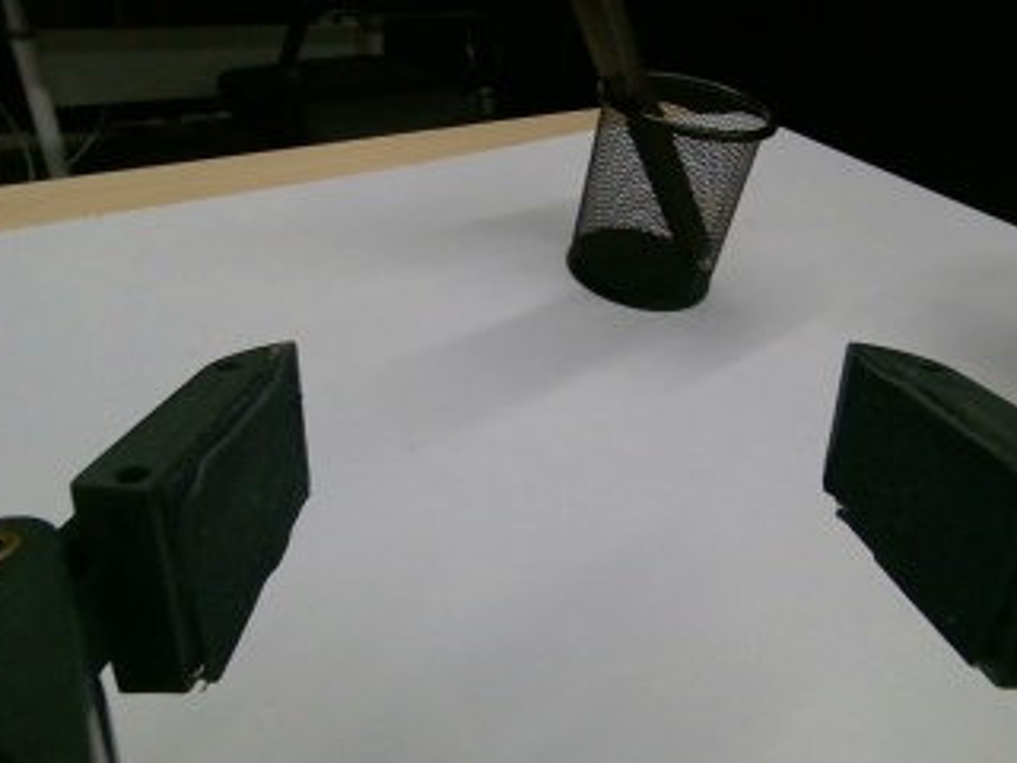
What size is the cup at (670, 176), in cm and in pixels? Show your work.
Actual size ≈ 12.9 cm
Edge pixels: (638, 307), (696, 76)
Size in the image = √((696 - 638)² + (307 - 76)²) = 238 px
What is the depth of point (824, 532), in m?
0.264
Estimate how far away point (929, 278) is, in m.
0.457
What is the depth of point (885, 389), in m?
0.092
